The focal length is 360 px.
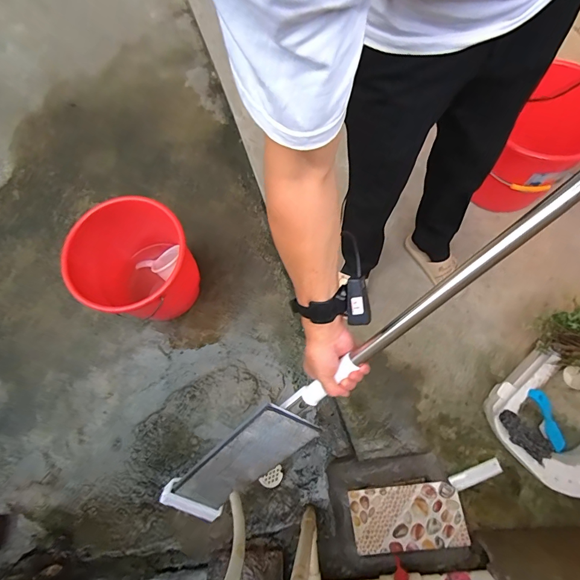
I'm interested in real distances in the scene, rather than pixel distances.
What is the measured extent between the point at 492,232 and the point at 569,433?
26.64 inches

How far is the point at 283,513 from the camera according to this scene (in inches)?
44.69

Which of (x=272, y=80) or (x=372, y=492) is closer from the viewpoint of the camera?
(x=272, y=80)

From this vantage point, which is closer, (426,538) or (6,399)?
(426,538)

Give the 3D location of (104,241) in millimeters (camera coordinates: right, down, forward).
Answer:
(-631, -165, 1217)

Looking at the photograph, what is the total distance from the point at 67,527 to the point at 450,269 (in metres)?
1.507

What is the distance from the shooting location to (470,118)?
0.646 meters

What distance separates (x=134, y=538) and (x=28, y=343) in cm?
80.3

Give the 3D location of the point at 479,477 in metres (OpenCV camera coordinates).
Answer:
(0.542, 0.537, 1.028)

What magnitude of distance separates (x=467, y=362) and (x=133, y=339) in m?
1.173

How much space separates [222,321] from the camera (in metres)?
1.346

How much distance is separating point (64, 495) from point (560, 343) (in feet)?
5.239

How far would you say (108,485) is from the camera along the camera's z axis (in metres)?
1.201

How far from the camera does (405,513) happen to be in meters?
1.010

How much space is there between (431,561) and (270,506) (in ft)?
1.593

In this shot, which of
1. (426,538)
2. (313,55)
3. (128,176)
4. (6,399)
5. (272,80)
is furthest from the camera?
(128,176)

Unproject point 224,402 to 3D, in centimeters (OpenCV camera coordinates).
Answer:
(-22.9, 39.3, 125.4)

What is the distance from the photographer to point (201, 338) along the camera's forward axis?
1.331 m

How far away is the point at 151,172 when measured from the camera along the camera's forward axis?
1.581 m

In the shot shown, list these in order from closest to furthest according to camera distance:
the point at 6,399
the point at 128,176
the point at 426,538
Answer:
the point at 426,538
the point at 6,399
the point at 128,176

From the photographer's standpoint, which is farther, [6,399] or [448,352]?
[6,399]

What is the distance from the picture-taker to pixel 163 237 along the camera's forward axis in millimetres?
1442

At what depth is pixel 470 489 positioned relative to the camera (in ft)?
3.432
